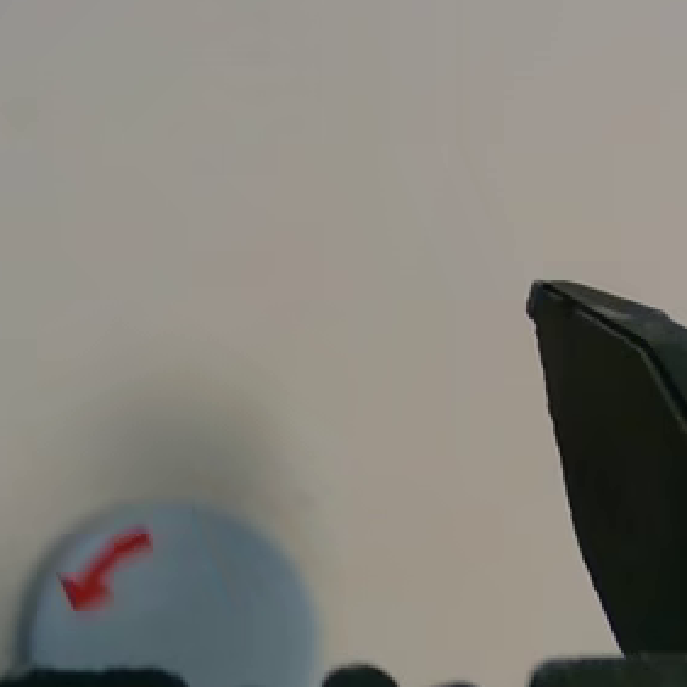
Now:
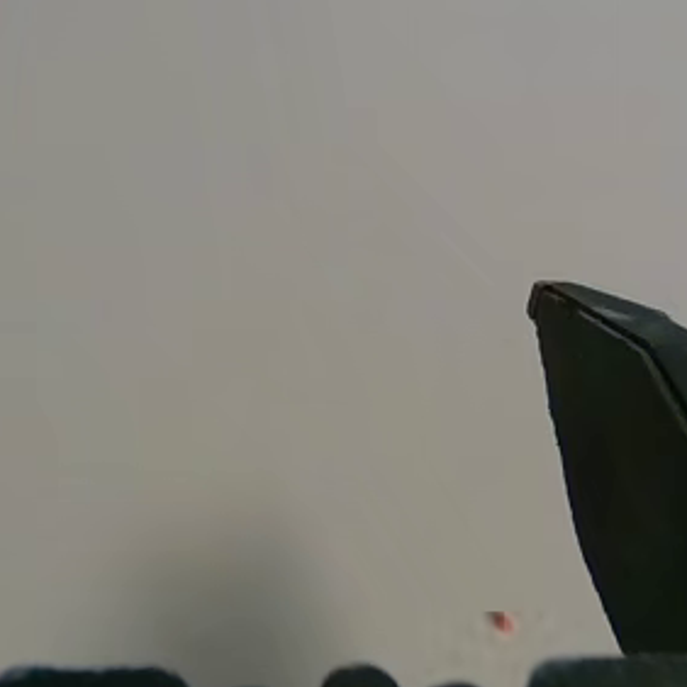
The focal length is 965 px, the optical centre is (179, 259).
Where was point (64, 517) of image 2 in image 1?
out of view
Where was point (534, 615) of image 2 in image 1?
out of view
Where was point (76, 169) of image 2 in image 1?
[642, 275]
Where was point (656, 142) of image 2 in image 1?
out of view
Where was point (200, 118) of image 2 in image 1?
out of view
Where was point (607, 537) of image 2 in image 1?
on the gripper
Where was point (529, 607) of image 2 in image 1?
out of view
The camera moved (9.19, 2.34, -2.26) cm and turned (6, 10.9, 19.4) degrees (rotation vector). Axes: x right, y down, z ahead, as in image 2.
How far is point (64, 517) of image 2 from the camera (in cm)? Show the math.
Same point in image 1: out of view, so can't triangulate
Estimated depth ≈ 18.5 cm
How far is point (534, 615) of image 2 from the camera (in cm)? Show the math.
Same point in image 1: out of view, so can't triangulate
Estimated depth ≈ 16.7 cm
